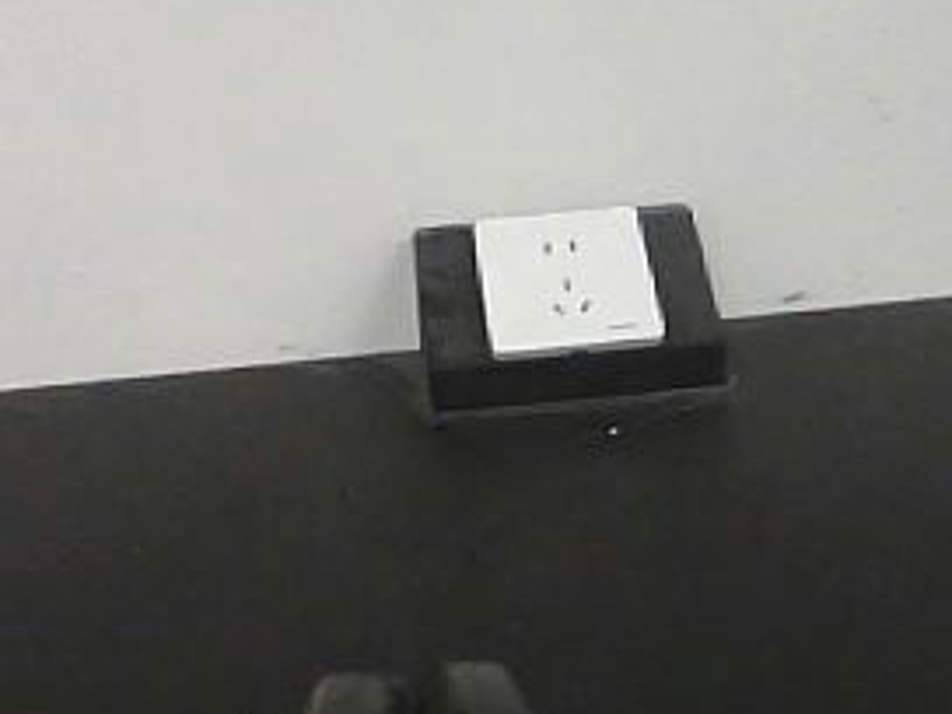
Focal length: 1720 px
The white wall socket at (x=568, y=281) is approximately 9 centimeters in width.
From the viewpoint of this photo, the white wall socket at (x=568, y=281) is 86 centimeters away.
